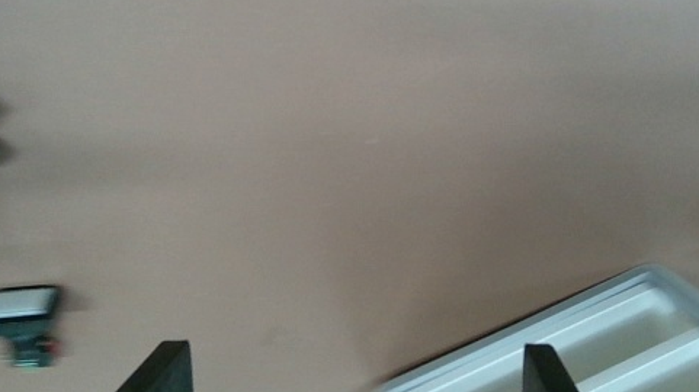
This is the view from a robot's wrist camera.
The separation between the fingertips and the small black switch near [11, 309] measures 32.9 cm.
